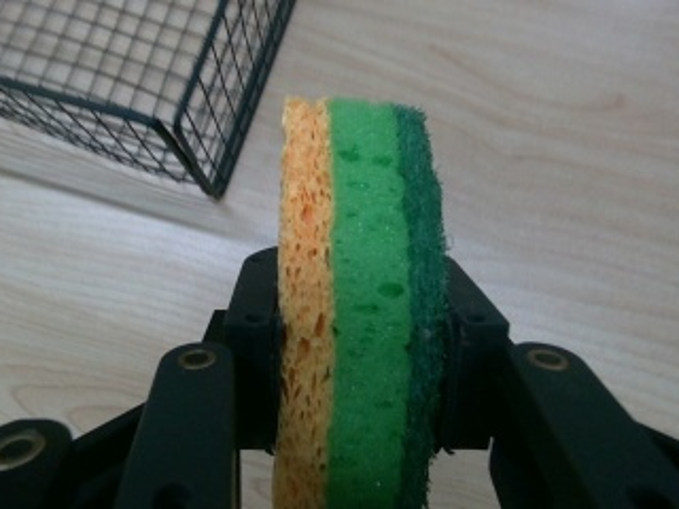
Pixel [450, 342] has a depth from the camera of 7.8 cm.
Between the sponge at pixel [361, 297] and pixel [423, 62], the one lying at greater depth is pixel [423, 62].
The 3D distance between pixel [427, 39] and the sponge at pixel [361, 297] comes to 20.7 cm.
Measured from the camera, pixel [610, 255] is 21.7 cm away.
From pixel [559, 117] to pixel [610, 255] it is 7.0 cm.
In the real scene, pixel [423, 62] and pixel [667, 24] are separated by 12.5 cm, point to point.
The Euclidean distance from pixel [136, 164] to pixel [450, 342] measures 19.4 cm.
